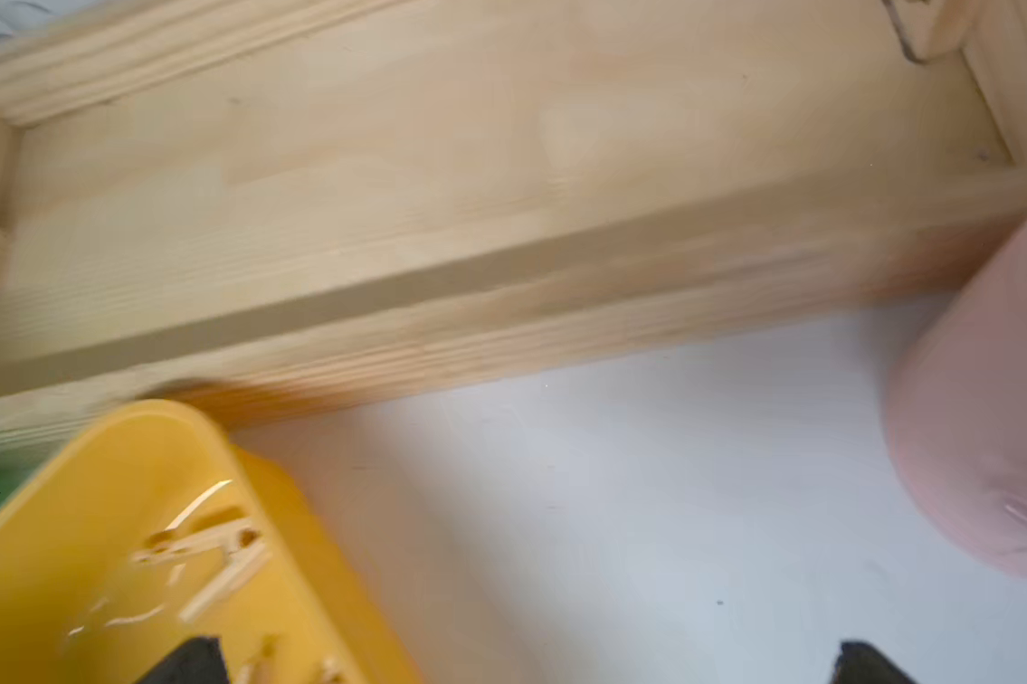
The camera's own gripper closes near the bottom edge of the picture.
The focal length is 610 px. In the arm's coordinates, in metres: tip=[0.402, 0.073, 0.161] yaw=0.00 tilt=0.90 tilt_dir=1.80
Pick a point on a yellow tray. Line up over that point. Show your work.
Yellow tray: pixel (43, 618)
Going straight down, the gripper lands at: (626, 640)
Offset right in the picture: about -0.245 m
Offset up in the picture: about 0.005 m
Picture right, in the arm's axes = (cos(yaw), sin(yaw)) = (cos(0.00), sin(0.00)) = (1.000, 0.000)
Picture up, in the arm's axes = (-sin(yaw), cos(yaw)) = (0.000, 1.000)
Move = offset right * picture right + offset up * picture up = -0.245 * (1.000, 0.000) + 0.005 * (0.000, 1.000) = (-0.245, 0.005) m
Target = tip + move = (0.402, 0.073) + (-0.245, 0.005) = (0.157, 0.078) m
Distance to move = sqrt((-0.245)^2 + 0.005^2) = 0.245 m
Lined up to begin with (within 0.02 m)? 0.245 >= 0.02, so no
